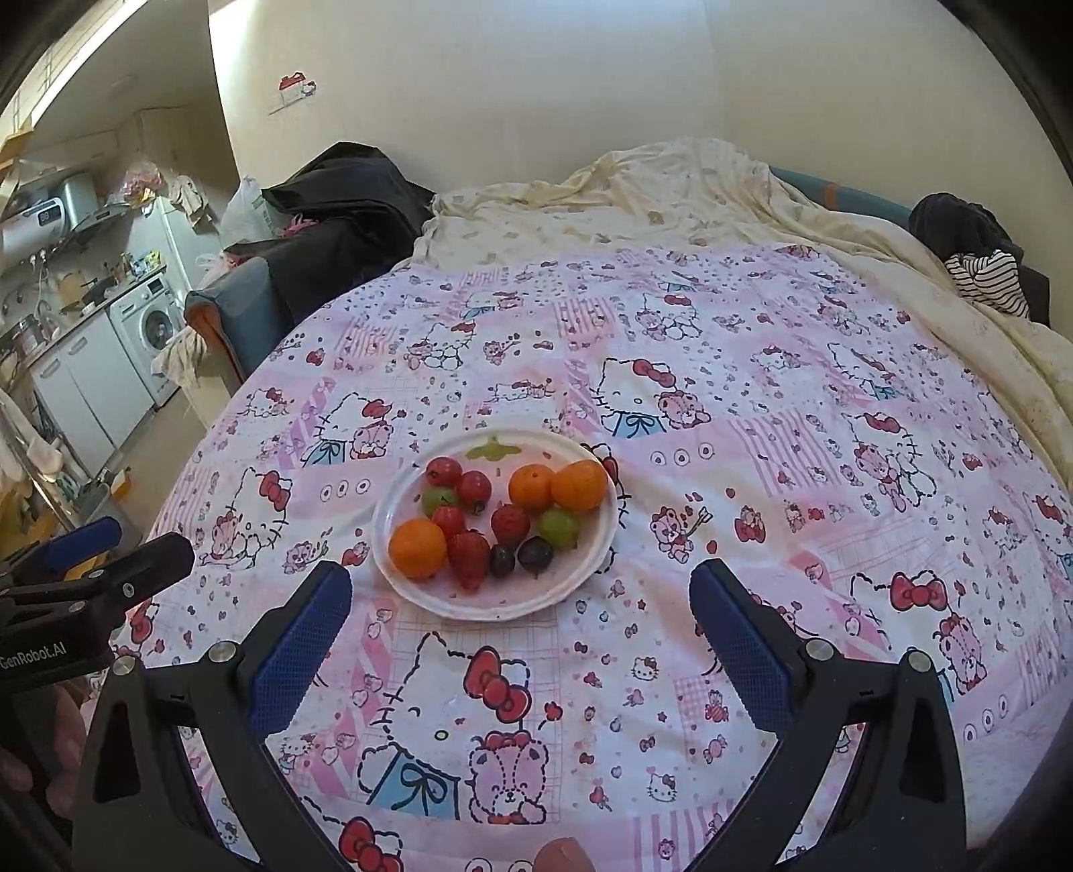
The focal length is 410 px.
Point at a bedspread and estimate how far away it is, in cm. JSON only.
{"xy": [772, 419], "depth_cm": 34.3}
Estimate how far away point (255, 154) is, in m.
1.128
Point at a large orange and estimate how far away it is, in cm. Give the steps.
Position in the image: (419, 543)
Opposite edges: (405, 522), (432, 576)
Size in the image = sqrt((432 - 405)^2 + (576 - 522)^2) = 60 px
Real size ≈ 4.4 cm
Depth = focal length * real size / size in the image = 410 * 4.4 / 60 = 30.1 cm
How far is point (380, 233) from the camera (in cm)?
106.0
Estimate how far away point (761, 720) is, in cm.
6.0
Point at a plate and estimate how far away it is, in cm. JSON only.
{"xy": [512, 597], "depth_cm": 28.0}
